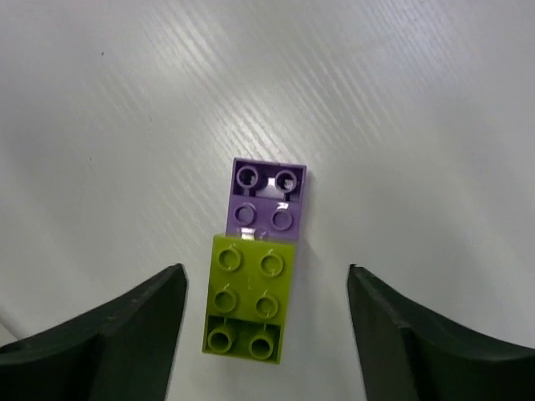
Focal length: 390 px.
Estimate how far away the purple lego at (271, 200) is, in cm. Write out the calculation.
Physical span ≈ 3.0 cm
Endpoints: (230, 196), (301, 204)
Apparent span = √((301 - 230)² + (204 - 196)²) = 71 px
Distance from the camera = focal length · physical span / apparent span = 390 · 3.0 / 71 = 16.5 cm
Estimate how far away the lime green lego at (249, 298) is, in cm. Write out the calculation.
Physical span ≈ 3.2 cm
Endpoints: (208, 294), (288, 303)
Apparent span = √((288 - 208)² + (303 - 294)²) = 81 px
Distance from the camera = focal length · physical span / apparent span = 390 · 3.2 / 81 = 15.4 cm
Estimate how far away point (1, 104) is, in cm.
19.5
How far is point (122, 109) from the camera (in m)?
0.189
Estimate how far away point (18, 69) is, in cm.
19.2
